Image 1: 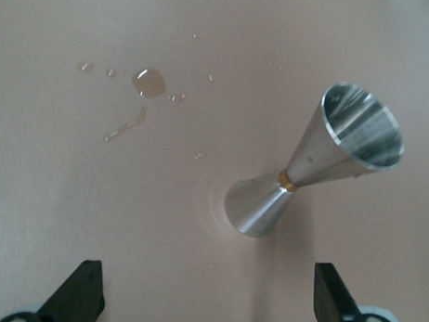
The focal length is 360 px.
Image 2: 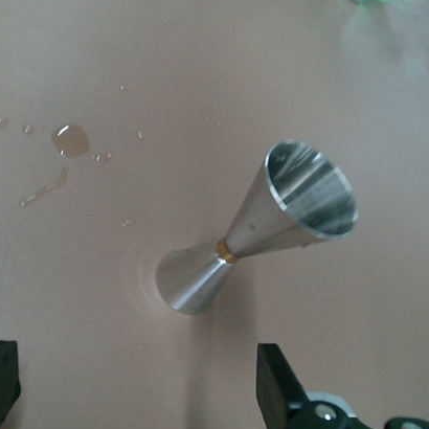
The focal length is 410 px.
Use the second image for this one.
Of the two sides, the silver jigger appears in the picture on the right.
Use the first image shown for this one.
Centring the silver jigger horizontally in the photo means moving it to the left.
